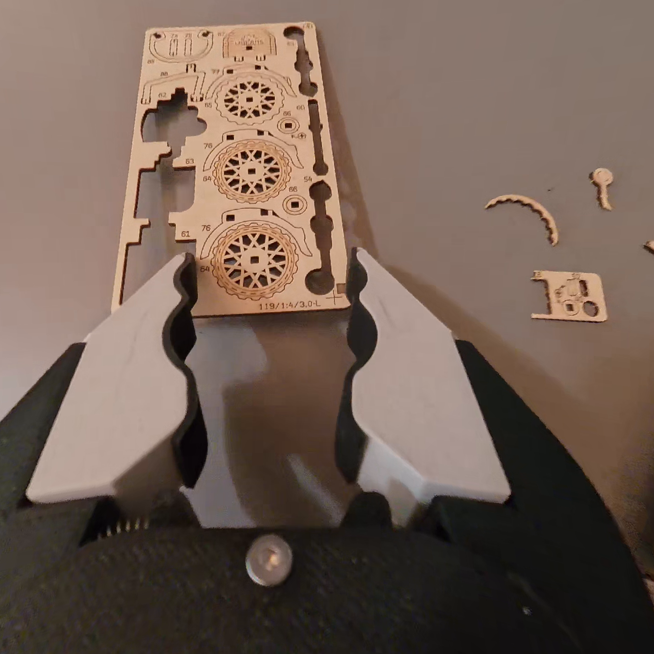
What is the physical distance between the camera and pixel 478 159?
0.646 feet

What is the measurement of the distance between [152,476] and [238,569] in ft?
0.077

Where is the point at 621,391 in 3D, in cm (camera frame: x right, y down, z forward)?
(12.1, 2.5, 18.4)

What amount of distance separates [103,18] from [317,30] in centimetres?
11.8

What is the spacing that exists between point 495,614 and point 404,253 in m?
0.148

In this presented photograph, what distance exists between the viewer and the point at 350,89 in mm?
195

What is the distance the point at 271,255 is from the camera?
152 millimetres

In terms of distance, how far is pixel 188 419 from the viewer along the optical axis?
0.236ft

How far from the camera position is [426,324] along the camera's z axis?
0.103m

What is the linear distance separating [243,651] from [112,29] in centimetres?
26.3

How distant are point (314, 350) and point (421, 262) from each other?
0.211ft

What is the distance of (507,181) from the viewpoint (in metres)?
0.197

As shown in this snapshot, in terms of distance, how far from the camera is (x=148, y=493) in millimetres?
65

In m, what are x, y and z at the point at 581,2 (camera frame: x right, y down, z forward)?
(0.142, -0.184, 0.224)

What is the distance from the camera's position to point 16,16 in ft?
0.580

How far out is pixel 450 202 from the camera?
0.625ft

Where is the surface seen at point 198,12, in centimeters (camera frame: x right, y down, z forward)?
(-7.0, -17.4, 19.2)

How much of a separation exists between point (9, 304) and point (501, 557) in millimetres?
191
